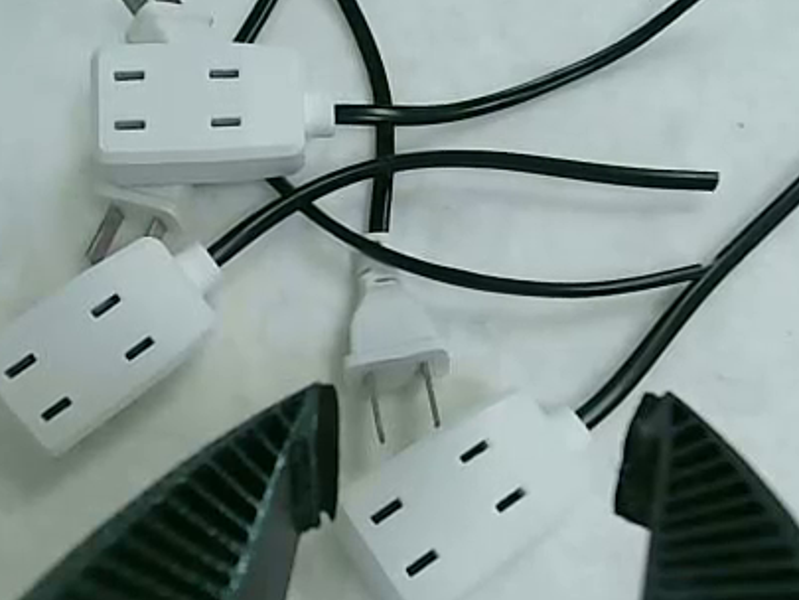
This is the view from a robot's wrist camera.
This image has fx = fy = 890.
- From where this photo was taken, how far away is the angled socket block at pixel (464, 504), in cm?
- Approx. 17.9 cm.
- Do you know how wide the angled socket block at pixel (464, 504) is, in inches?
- Approx. 1.1 in.
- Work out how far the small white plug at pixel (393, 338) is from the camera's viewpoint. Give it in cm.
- Approx. 20.4 cm.
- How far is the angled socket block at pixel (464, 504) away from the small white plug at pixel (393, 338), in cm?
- Approx. 4.3 cm.
